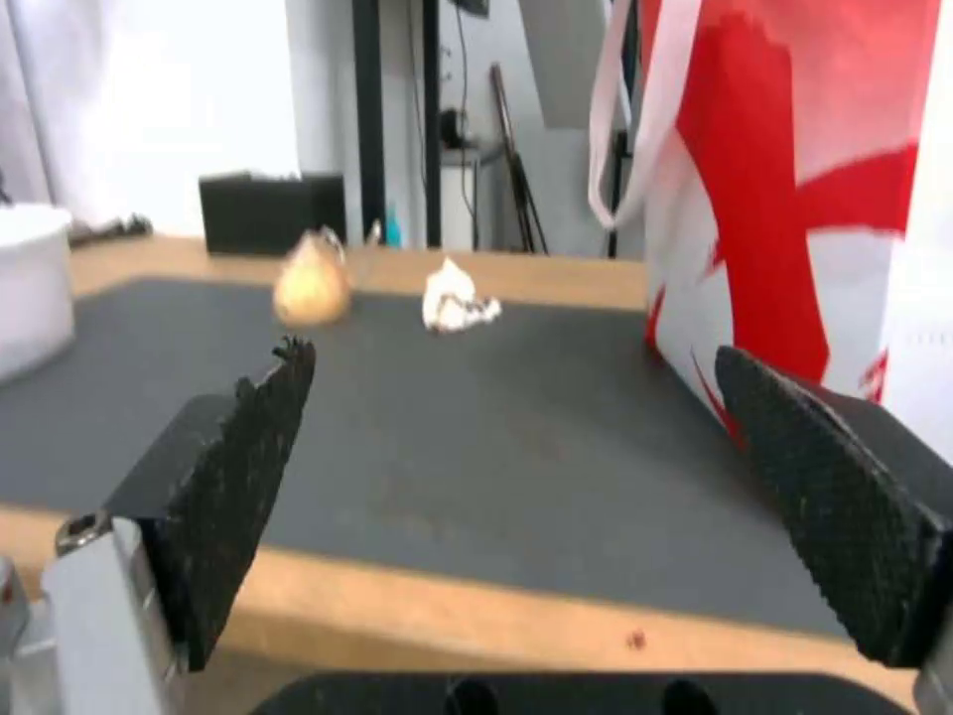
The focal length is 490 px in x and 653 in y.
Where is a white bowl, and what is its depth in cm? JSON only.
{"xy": [30, 283], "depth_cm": 41.9}
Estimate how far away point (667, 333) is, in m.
0.39
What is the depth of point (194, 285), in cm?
67.8
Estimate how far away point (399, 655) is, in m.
0.24
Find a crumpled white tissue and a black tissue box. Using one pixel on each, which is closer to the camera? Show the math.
Crumpled white tissue: pixel (455, 299), depth ≈ 55.5 cm
Black tissue box: pixel (268, 213), depth ≈ 78.3 cm
Compare the depths: 55.5 < 78.3
Closer to the camera: crumpled white tissue
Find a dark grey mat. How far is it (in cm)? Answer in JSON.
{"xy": [476, 438], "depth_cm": 37.3}
